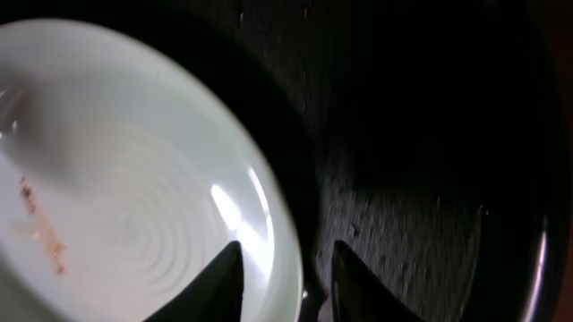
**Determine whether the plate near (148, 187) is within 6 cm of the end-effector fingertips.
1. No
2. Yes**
1. No

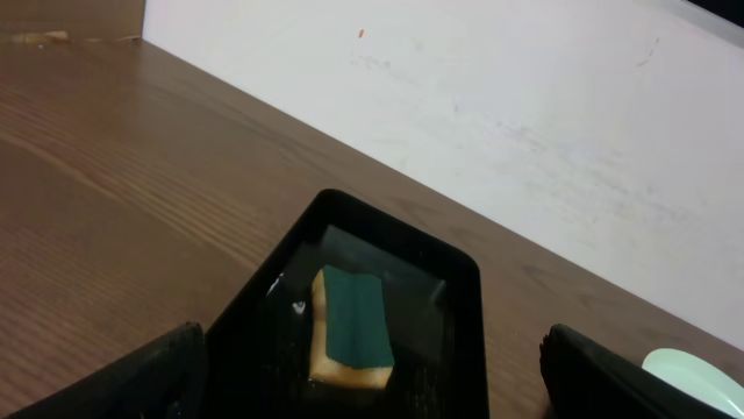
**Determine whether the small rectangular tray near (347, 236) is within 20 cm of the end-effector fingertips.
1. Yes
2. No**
2. No

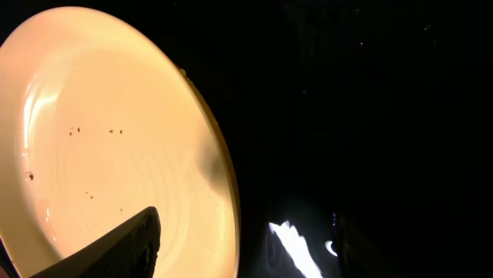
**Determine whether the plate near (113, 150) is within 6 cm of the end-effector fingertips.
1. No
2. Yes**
1. No

